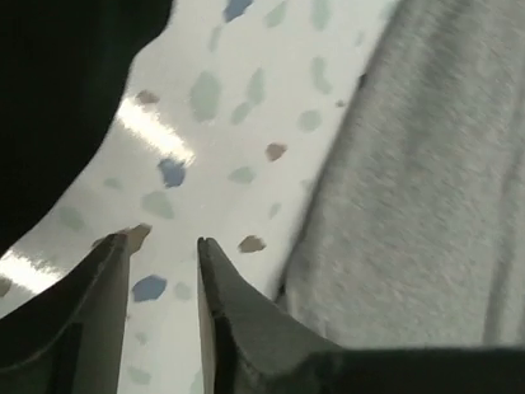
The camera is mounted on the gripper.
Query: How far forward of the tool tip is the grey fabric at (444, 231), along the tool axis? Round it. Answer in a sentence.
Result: Depth-wise, along the approach, the grey fabric at (444, 231) lies in front of the fingers by 9 cm.
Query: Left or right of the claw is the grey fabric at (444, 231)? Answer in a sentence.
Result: Aligning the TCP with the grey fabric at (444, 231) requires a shift to the right.
